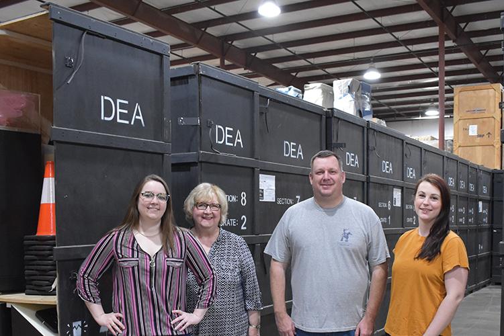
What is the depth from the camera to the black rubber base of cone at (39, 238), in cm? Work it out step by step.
Opposite edges: (24, 238), (55, 238)
Actual span across the line of sight ≈ 18.2 cm
Span in pixels = 55 - 24 = 31 px
Focal length ≈ 600 px
Distance = focal length × actual span / span in pixels = 600 × 18.2 / 31 = 352.3 cm
